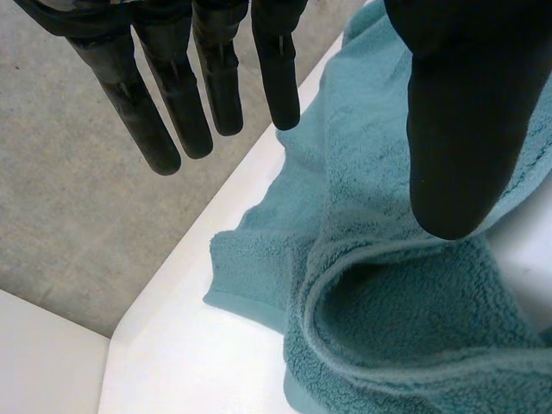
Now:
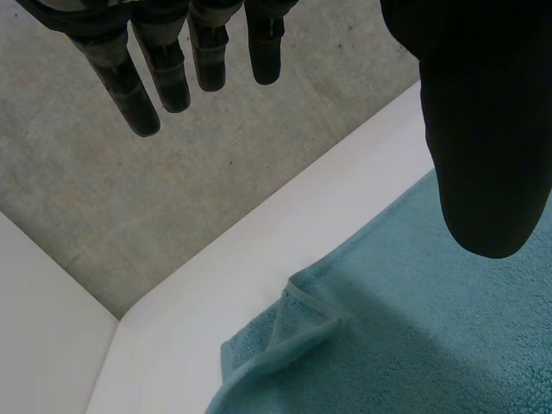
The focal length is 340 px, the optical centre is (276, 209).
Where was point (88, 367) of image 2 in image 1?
[87, 393]
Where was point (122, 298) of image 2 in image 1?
[106, 317]
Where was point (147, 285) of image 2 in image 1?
[128, 299]
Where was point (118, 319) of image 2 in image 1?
[108, 337]
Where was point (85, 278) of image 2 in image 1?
[64, 308]
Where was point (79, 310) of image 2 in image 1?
[65, 340]
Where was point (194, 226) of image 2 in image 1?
[158, 230]
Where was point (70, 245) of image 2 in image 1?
[38, 281]
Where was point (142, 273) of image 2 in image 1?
[120, 288]
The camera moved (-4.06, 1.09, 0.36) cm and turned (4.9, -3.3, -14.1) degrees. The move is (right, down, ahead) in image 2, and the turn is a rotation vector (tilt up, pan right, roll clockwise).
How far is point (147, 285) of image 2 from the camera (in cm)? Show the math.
Match in image 1: (128, 299)
Lens distortion: small
Without the rotation = (128, 299) rotated by (-4.9, 3.3, 14.1) degrees = (127, 291)
Disparity in x = 127 - 147 = -20 px
Pixels from centre = 127 - 276 = -149 px
Depth = (focal length * move right - pixels from centre * move ahead) / disparity = (340 * (-4.06) - (-149) * 0.36) / (-20) = (-1380.4 - (-53.64)) / (-20) = -1326.76 / (-20) = 66.3 cm
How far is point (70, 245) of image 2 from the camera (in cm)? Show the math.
Match in image 1: (38, 281)
Lens distortion: small
Without the rotation = (38, 281) rotated by (-4.9, 3.3, 14.1) degrees = (49, 251)
Disparity in x = 49 - 70 = -21 px
Pixels from centre = 49 - 276 = -227 px
Depth = (focal length * move right - pixels from centre * move ahead) / disparity = (340 * (-4.06) - (-227) * 0.36) / (-21) = (-1380.4 - (-81.72)) / (-21) = -1298.68 / (-21) = 61.8 cm
